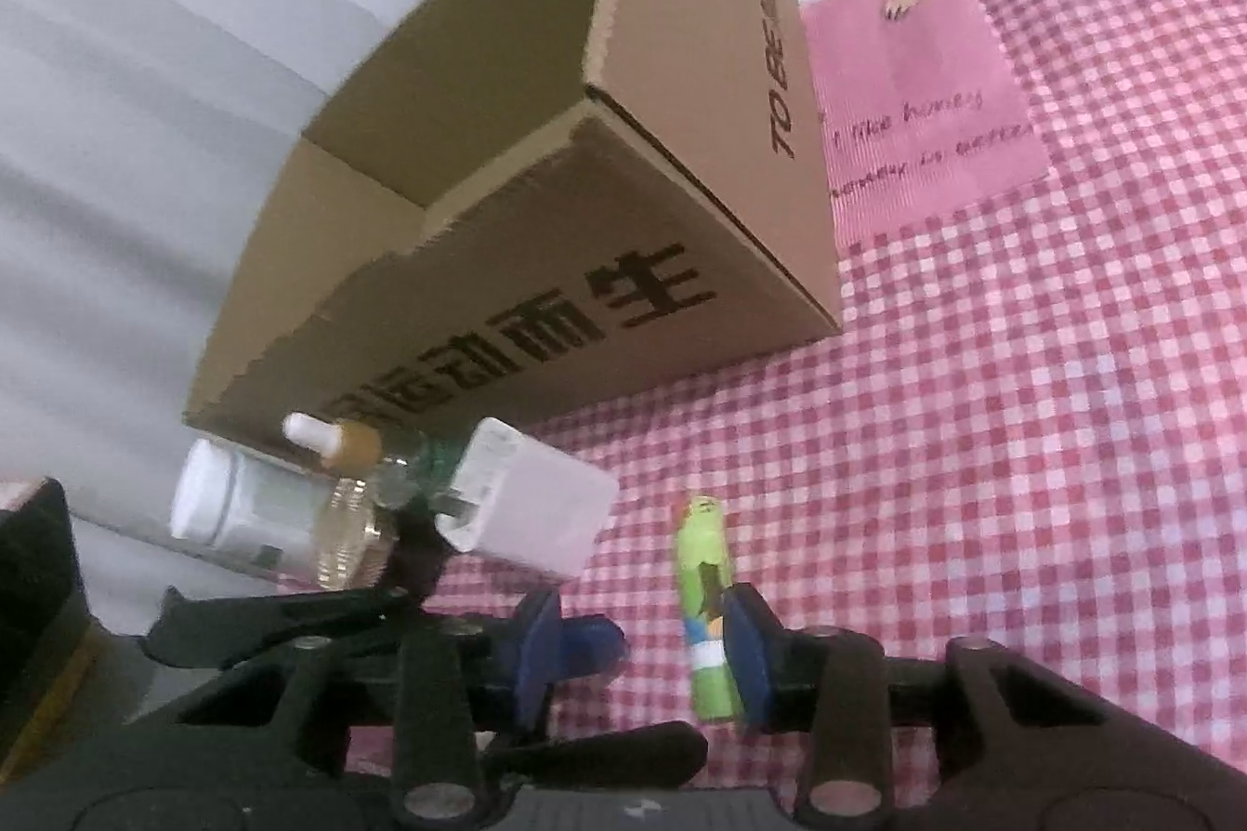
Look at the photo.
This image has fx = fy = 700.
If a tracker's offset is estimated x minus true x (rightward positive), and it put the estimate on the white pill bottle seen at (x=224, y=516) when the truth was the white charger plug, is the offset negative or positive? -> negative
Scanning the photo from top to bottom, do you reach the white charger plug before the pink bear card seen at (x=917, y=118)? -> no
Reading this image like a line of Arabic text, which would you reach first, the pink bear card seen at (x=917, y=118) or the white charger plug? -> the pink bear card
Taking min over x of the image's centre point and the white pill bottle seen at (x=224, y=516), which would be picked, the centre or the object? -> the object
